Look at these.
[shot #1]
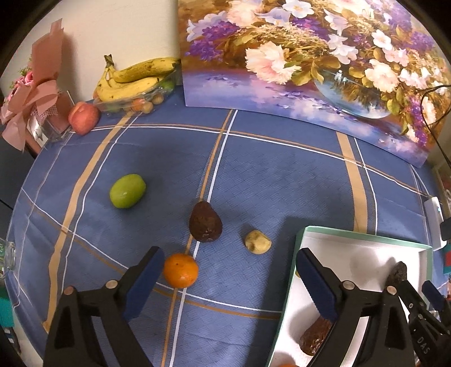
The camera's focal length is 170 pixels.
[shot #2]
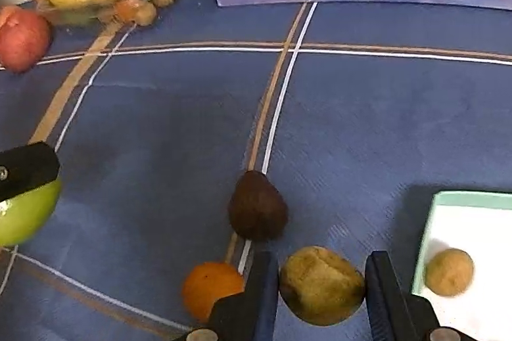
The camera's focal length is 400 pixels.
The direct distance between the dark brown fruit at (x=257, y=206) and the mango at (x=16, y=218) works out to 12.9 centimetres.
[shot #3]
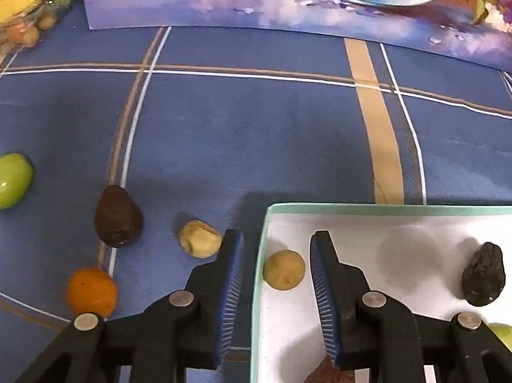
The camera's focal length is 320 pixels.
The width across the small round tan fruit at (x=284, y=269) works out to 2.6 centimetres.
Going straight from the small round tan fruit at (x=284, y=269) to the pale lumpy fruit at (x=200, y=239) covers 5.6 centimetres.
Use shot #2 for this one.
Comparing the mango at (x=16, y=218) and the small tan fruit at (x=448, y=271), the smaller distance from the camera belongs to the mango.
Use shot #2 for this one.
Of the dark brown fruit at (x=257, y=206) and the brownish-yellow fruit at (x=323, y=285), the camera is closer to the brownish-yellow fruit.
